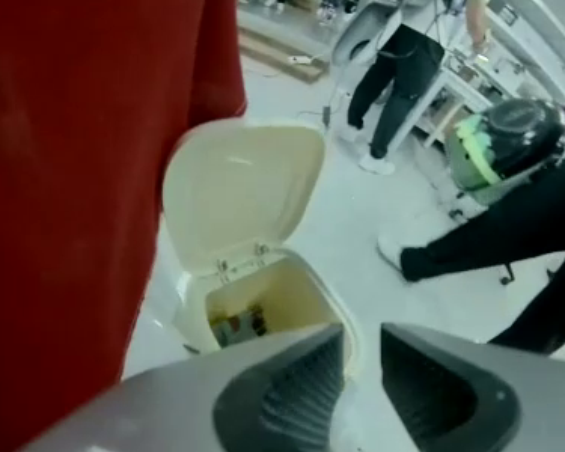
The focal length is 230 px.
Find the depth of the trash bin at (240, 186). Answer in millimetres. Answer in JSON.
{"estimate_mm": 254}
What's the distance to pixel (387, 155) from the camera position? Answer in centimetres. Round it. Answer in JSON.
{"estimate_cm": 140}
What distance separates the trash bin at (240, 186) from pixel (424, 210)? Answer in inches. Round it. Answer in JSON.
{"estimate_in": 55}
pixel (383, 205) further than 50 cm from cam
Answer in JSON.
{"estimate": true}
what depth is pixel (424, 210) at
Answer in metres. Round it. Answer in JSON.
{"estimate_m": 1.28}
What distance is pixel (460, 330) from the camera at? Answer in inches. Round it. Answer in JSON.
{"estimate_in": 32}
